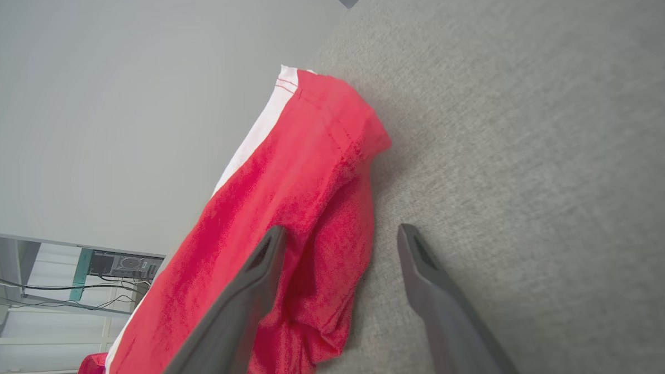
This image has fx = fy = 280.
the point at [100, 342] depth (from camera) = 79.1 inches
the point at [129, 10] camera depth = 16.5 inches
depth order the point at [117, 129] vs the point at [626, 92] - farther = The point at [117, 129]
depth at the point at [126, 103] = 20.7 inches
